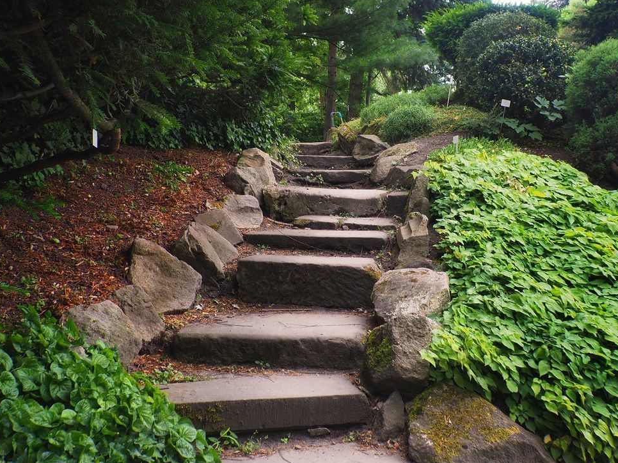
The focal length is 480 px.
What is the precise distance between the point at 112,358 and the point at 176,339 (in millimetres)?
711

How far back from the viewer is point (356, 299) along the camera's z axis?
3.71m

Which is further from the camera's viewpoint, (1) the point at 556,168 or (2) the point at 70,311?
(1) the point at 556,168

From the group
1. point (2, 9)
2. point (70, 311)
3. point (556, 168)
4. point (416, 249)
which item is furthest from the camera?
point (556, 168)

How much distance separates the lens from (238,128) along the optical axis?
6224mm

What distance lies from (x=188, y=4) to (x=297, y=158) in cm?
484

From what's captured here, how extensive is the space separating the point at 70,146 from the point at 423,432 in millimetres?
3520

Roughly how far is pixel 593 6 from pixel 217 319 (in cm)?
985

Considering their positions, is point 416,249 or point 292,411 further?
point 416,249

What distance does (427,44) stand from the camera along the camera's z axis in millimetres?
9145

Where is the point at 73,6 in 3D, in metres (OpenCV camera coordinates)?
(-1.13, -1.08, 2.24)

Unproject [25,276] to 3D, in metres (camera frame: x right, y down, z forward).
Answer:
(-1.73, 0.27, 2.93)

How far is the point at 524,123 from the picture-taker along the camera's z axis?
7.18m

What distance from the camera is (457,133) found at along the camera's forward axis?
711 cm

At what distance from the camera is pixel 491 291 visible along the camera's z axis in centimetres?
321

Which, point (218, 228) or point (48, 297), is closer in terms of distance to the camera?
point (48, 297)

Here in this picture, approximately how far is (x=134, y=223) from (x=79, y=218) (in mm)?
414

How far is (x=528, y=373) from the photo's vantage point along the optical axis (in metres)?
2.78

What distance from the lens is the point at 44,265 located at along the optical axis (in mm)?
3080

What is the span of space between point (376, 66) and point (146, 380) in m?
6.15

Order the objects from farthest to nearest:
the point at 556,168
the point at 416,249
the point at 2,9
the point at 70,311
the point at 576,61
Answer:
the point at 576,61, the point at 556,168, the point at 416,249, the point at 70,311, the point at 2,9

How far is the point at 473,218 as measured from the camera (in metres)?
4.00

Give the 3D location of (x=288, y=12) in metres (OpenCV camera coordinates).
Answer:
(-0.22, -2.44, 5.20)
